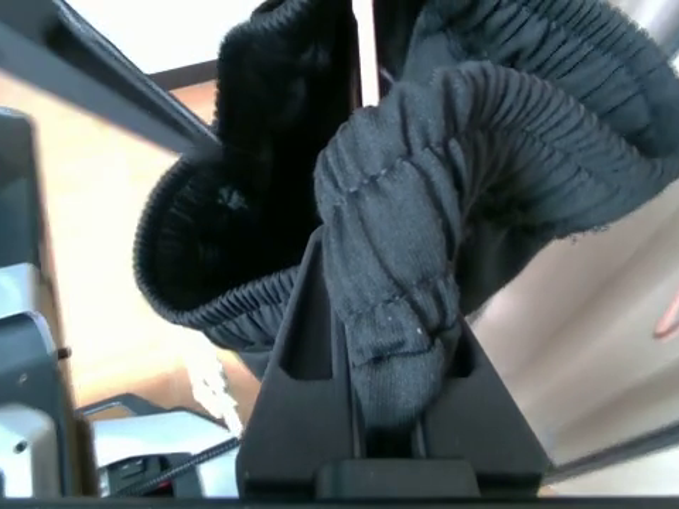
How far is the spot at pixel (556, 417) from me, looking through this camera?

1068 mm

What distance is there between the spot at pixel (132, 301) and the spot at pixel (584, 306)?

1147 mm

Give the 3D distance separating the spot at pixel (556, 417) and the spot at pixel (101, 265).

1314 mm

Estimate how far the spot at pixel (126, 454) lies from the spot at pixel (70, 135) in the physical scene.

1280 mm

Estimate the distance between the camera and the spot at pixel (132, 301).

1298 mm

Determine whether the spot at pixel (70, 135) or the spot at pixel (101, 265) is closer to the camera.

the spot at pixel (101, 265)

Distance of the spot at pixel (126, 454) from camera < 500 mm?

no

